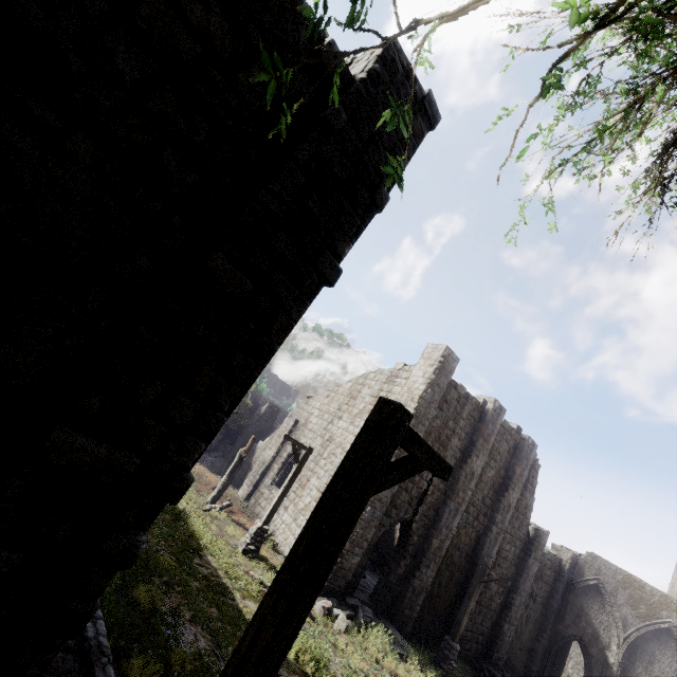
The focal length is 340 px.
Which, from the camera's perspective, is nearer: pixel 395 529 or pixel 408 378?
pixel 408 378

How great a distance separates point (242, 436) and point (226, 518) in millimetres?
11520

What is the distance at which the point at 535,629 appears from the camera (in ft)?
73.6

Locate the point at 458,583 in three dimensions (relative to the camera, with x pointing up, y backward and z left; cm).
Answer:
(-1325, -1831, -650)

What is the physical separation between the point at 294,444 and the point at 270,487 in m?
8.17

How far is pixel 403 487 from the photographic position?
53.2 ft

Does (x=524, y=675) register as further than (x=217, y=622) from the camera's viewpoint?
Yes

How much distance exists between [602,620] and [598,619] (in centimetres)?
24

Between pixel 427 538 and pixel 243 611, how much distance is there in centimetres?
1049

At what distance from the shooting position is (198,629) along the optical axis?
7.79 meters

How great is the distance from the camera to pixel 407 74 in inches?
184

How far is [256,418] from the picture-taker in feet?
90.2

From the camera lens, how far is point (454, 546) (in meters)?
18.1

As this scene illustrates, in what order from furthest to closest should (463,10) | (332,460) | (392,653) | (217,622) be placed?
(332,460) > (392,653) > (217,622) > (463,10)

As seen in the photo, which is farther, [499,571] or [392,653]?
[499,571]

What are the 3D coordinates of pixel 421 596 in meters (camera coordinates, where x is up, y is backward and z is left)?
(-12.51, -16.44, -4.03)

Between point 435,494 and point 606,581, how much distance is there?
17024 mm

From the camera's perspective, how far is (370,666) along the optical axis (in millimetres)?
10891

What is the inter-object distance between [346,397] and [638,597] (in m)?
23.7

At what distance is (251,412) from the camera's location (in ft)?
104

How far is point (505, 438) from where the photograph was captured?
20.1 meters

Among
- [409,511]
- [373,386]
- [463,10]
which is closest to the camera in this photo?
[463,10]

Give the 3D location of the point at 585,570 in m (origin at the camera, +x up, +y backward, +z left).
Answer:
(-16.26, -23.70, -17.30)
